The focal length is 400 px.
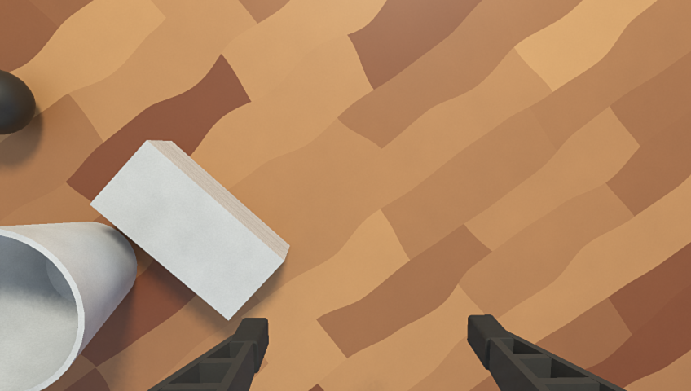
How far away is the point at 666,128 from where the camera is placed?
0.287 m

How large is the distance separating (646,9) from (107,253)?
1.270 ft

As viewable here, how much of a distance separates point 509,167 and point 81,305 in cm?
27.1

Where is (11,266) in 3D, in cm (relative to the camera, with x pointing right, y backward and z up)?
(-20.6, -24.7, -4.4)

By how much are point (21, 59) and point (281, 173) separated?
18.2cm

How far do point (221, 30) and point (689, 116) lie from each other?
0.332 metres

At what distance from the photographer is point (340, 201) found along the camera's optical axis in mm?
282

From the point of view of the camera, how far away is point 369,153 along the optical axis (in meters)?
0.279

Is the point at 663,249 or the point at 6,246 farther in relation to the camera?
the point at 663,249

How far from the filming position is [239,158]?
275 millimetres

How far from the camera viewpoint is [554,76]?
278mm

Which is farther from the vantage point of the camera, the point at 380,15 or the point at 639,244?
the point at 639,244

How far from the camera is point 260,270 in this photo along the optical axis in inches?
9.70

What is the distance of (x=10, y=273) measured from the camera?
0.813 feet

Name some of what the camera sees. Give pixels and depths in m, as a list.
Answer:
- block [191,226]: 0.241 m
- cup [50,298]: 0.269 m

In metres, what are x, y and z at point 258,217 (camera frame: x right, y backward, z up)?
(-0.061, -0.281, -0.016)

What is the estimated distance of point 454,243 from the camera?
29.0 centimetres

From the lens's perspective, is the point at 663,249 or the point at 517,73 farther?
the point at 663,249
